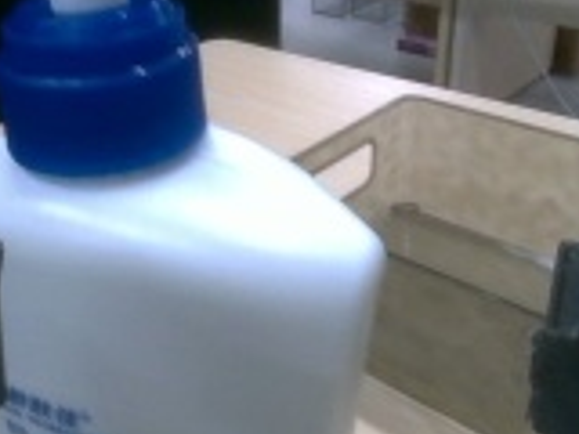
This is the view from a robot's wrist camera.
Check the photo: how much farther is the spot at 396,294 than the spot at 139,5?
0.221 metres

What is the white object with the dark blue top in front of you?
It is a white plastic bottle with a blue cap.

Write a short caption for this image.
A close-up of a white and blue bottle beside a translucent bin on a wooden surface.

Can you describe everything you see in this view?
A white bottle with a blue cap fills the left side of the view, with some blue printing low on its front. Behind it, a see-through bin with a handle cutout sits on a light wood surface. Dark gripper parts show at the edges, and the background is blurry.

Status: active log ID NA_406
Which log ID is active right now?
The active log ID is NA_406.

